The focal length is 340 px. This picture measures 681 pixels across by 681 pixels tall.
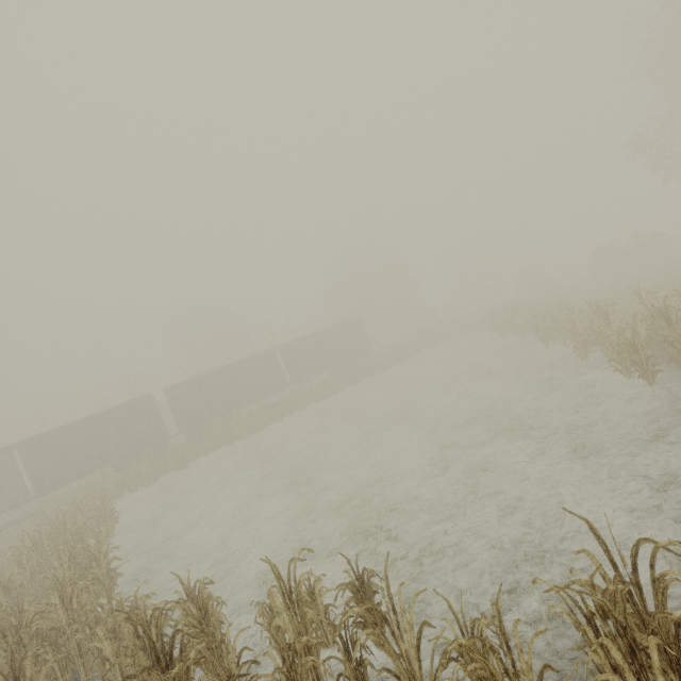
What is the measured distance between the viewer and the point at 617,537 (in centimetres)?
510

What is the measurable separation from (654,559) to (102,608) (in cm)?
847

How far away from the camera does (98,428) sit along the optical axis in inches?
941

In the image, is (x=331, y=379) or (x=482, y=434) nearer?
(x=482, y=434)

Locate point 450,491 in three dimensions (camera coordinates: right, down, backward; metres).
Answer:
(2.68, 3.66, -8.28)

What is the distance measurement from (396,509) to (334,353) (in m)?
24.0

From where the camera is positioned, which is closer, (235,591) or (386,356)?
(235,591)

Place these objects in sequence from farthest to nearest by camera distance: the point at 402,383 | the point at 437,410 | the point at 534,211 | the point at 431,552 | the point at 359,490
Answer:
the point at 534,211 → the point at 402,383 → the point at 437,410 → the point at 359,490 → the point at 431,552

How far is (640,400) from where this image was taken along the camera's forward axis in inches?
336

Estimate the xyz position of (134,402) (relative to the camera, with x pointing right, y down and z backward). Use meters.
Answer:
(-15.10, 4.56, -24.97)

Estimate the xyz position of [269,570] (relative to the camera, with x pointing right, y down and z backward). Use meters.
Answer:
(-1.64, 5.35, -7.90)

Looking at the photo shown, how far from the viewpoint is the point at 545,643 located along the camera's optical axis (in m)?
4.05

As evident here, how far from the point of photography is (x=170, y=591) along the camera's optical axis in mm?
8578

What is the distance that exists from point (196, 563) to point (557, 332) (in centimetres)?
1661

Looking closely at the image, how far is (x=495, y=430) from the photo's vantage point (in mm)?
10477

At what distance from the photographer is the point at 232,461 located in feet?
69.3

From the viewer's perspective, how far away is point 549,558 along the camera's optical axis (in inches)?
206

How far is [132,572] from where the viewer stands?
10469 millimetres

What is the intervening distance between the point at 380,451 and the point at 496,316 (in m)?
15.5

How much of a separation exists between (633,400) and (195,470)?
22884 mm

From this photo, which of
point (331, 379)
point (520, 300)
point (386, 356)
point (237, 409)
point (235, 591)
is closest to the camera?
point (235, 591)

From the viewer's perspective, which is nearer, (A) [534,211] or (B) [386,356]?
(B) [386,356]

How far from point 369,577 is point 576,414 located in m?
7.51
